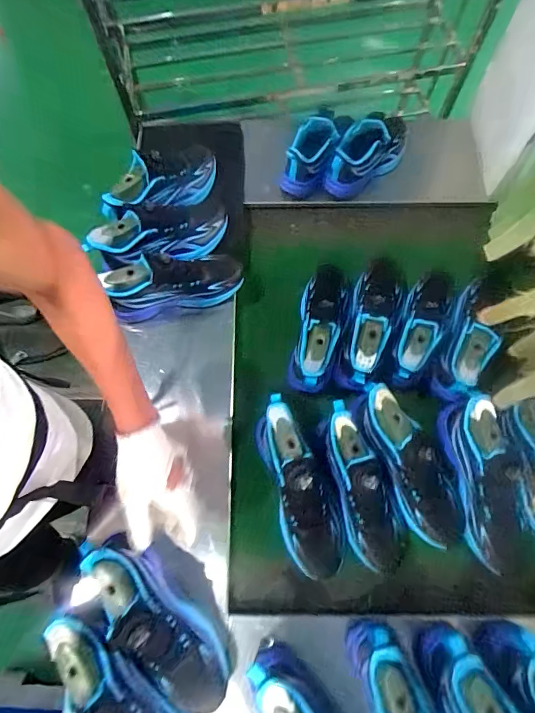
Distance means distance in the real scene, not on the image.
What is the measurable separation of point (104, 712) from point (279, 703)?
212 mm

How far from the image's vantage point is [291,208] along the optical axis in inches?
35.85

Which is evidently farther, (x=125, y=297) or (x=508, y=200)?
(x=508, y=200)

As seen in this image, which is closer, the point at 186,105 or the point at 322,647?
the point at 322,647

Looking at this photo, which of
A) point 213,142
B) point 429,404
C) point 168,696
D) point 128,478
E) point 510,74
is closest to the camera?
point 128,478

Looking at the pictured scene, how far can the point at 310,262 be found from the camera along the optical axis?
2.925ft

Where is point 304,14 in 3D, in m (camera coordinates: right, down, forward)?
(0.107, -0.981, 1.178)

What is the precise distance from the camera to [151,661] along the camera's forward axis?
560 millimetres

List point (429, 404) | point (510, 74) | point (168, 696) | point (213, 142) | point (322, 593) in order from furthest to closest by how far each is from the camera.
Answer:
point (510, 74) > point (213, 142) > point (429, 404) > point (322, 593) > point (168, 696)

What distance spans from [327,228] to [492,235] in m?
0.332

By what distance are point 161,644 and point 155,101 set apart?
4.489 feet

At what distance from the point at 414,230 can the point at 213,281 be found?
0.468 metres

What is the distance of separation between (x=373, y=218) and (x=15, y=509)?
83.8 centimetres

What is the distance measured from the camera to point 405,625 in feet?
2.082

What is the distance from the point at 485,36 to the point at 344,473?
126.5 centimetres

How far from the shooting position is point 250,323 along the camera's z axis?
33.28 inches

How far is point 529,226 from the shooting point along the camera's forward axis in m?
0.739

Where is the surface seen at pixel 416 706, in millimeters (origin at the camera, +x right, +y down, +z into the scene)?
(188, 441, 518)

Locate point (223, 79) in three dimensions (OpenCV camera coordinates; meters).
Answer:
(-0.133, -0.840, 1.242)

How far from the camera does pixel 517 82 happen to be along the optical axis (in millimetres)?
1189

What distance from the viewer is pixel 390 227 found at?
91.2cm

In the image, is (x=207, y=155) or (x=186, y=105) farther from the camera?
(x=186, y=105)

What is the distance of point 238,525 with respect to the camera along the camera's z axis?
2.386 feet
